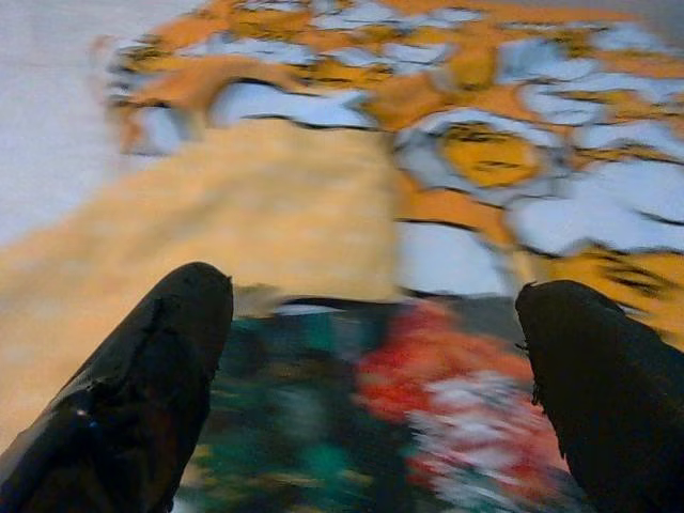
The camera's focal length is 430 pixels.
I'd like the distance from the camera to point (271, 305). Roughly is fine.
Estimated at 0.24 metres.

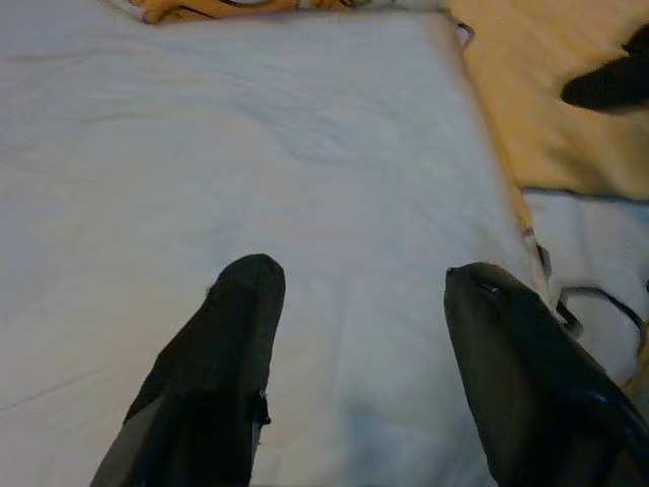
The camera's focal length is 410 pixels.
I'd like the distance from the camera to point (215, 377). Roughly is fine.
Estimated at 0.06 metres.

